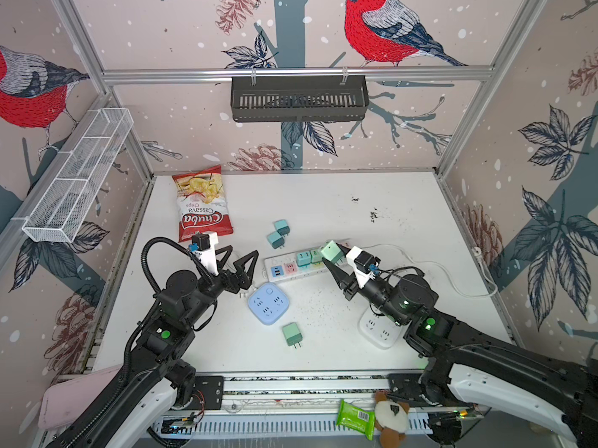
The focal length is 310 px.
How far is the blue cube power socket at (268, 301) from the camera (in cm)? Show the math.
Actual size ≈ 10.3 cm
Opposite edges: (255, 314), (281, 288)
Size in pixels = √((281 - 255)² + (314 - 288)²) = 37 px
Distance = focal length × actual size / size in pixels = 310 × 10.3 / 37 = 86.3 cm
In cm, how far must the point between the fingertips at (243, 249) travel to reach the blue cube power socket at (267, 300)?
21.9
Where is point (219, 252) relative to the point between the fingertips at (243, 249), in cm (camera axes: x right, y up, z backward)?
-5.9, -0.7, -0.1
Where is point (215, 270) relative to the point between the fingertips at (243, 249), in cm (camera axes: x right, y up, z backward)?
-5.0, -3.0, 8.8
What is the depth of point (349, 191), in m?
1.170
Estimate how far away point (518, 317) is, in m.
0.871
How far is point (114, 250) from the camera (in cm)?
107.0
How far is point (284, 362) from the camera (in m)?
0.799
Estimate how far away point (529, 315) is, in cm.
82.7
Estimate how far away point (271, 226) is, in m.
1.066
